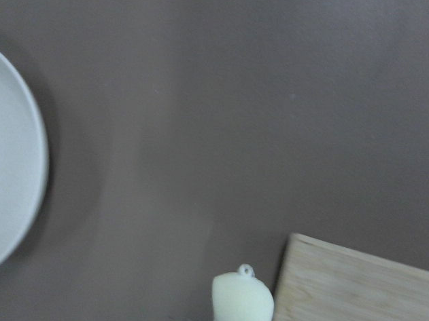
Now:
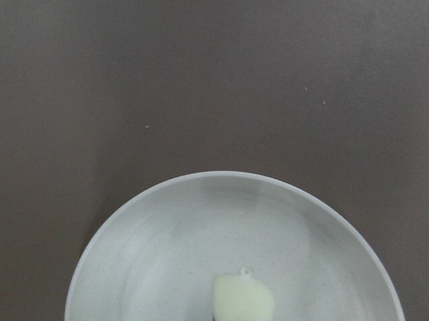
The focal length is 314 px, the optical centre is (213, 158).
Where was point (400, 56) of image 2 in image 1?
out of view
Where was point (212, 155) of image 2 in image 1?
out of view
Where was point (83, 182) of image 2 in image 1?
out of view
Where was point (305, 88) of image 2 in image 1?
out of view
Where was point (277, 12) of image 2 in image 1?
out of view
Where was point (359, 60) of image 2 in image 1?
out of view
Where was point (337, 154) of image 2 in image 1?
out of view
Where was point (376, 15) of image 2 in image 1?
out of view
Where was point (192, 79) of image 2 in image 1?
out of view
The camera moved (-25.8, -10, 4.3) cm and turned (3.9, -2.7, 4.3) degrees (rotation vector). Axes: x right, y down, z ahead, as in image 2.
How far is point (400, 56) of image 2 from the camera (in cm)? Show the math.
Match in image 1: out of view, so can't triangulate
Depth by eye: about 20.2 cm
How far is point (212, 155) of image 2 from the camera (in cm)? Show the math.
Match in image 1: out of view, so can't triangulate
Depth by eye: about 22.1 cm
